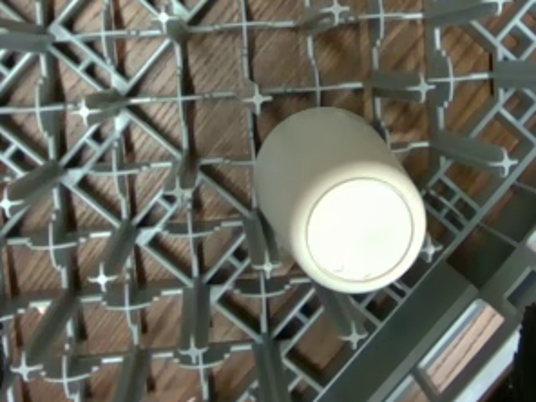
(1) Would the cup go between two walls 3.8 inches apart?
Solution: Yes.
